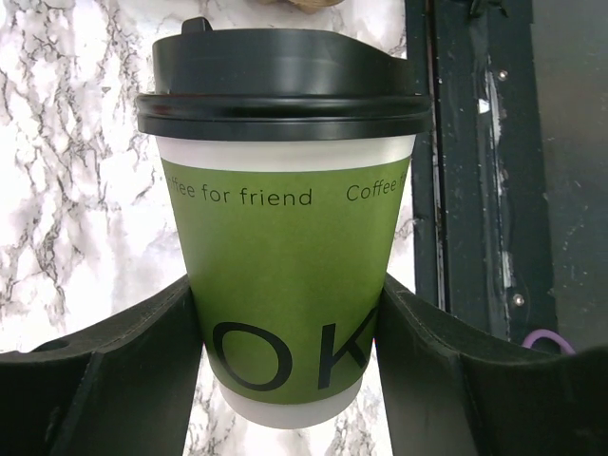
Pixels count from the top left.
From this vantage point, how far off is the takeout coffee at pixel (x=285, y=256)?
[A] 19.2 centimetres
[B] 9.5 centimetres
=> B
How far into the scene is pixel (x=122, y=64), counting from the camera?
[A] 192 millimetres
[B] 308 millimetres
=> B
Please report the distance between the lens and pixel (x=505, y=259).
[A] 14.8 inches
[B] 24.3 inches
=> A
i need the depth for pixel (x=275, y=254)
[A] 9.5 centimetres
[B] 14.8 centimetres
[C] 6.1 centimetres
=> A
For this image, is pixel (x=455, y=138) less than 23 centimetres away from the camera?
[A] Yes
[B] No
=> B
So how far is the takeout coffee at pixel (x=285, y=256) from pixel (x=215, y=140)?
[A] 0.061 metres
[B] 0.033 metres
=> B
